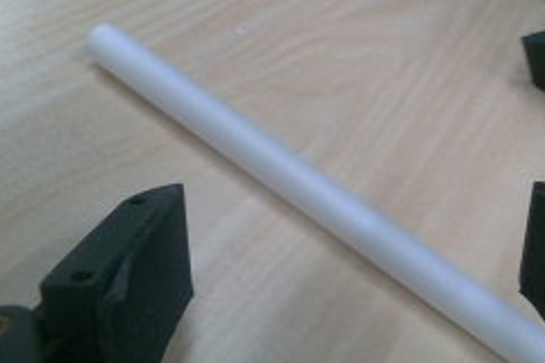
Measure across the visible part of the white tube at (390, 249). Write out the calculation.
True size ≈ 1.1 cm
Edge pixels: (379, 266), (402, 232)
Size in pixels = √((402 − 379)² + (266 − 232)²) = 41 px
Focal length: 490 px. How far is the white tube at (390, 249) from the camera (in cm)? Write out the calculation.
Distance from the camera = focal length × true size ÷ size in pixels = 490 × 1.1 ÷ 41 = 13.1 cm
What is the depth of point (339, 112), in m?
0.163
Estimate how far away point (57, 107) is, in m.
0.138
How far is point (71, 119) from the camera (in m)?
0.137
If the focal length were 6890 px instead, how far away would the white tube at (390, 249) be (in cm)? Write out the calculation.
Distance from the camera = focal length × true size ÷ size in pixels = 6890 × 1.1 ÷ 41 = 184.9 cm
